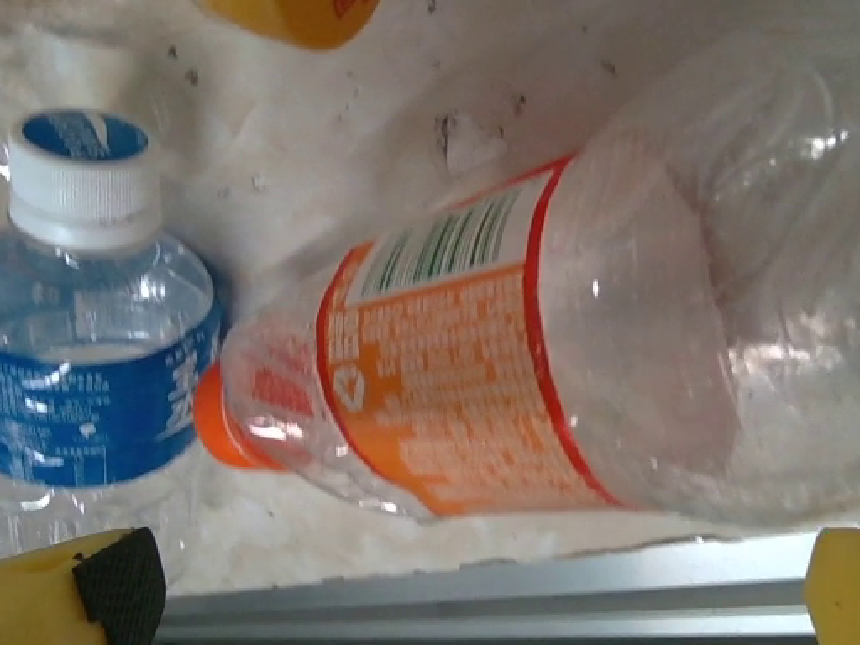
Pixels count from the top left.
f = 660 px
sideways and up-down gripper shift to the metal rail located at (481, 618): 0.0 cm to the left and 10.4 cm down.
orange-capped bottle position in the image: (498, 358)
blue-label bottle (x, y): (79, 373)
